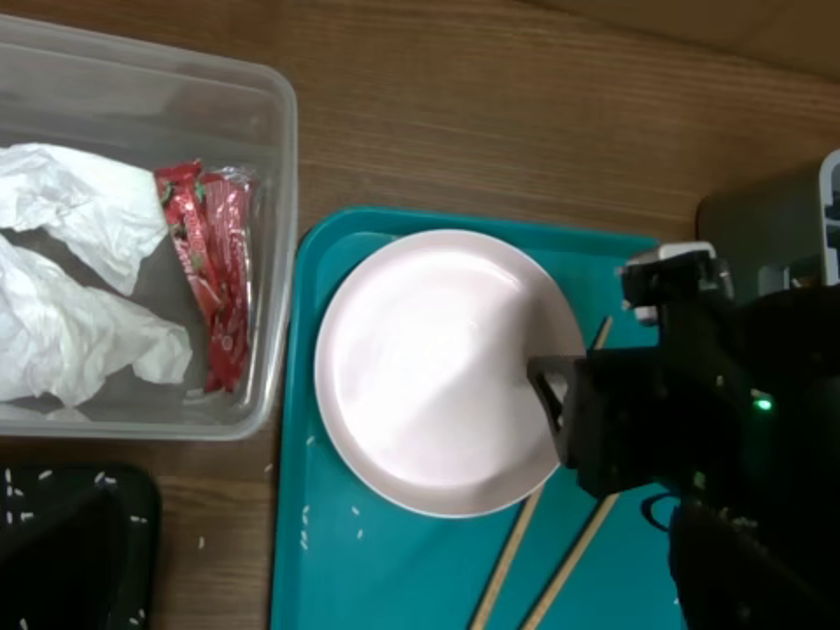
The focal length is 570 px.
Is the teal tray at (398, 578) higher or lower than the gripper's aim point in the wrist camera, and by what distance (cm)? down 23.5 centimeters
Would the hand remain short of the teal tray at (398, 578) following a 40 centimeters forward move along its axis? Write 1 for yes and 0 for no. 0
